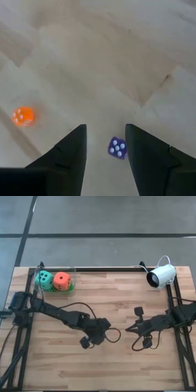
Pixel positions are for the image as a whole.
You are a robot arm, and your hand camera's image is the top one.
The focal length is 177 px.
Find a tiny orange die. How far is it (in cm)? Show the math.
Location: (23, 116)
Edges: (12, 116), (35, 116)
Size in pixels = 35 - 12 = 23 px
True size ≈ 2.1 cm
Depth = focal length × true size / size in pixels = 177 × 2.1 / 23 = 16.2 cm
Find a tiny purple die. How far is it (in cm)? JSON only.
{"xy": [117, 147], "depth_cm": 13.7}
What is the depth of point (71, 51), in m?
0.171
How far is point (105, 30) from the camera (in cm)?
16.4
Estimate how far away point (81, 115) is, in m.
0.155
